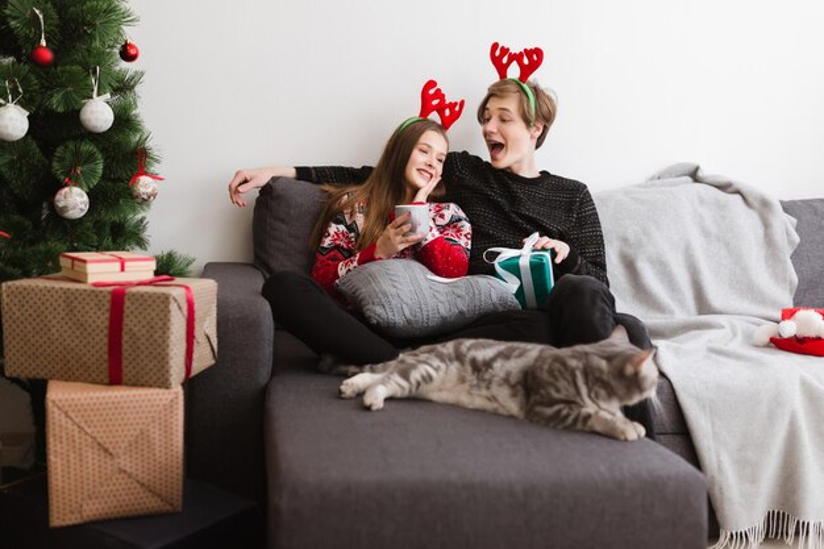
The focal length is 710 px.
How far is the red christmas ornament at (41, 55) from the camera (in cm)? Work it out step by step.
Opposite edges: (31, 55), (53, 55)
True size: about 5.2 cm
Apparent size = 53 - 31 = 22 px
Distance = focal length * true size / apparent size = 710 * 5.2 / 22 = 167.8 cm
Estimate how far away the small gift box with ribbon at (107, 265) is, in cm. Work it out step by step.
Opposite edges: (60, 268), (156, 266)
True size: about 20.4 cm
Apparent size = sqrt((156 - 60)^2 + (268 - 266)^2) = 96 px
Distance = focal length * true size / apparent size = 710 * 20.4 / 96 = 150.9 cm
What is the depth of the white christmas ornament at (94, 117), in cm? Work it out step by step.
Opposite edges: (98, 96), (98, 133)
True size: about 8.8 cm
Apparent size = 133 - 96 = 37 px
Distance = focal length * true size / apparent size = 710 * 8.8 / 37 = 168.9 cm
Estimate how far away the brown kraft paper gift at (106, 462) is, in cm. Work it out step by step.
Opposite edges: (76, 382), (76, 524)
True size: about 27.6 cm
Apparent size = 524 - 382 = 142 px
Distance = focal length * true size / apparent size = 710 * 27.6 / 142 = 138.0 cm
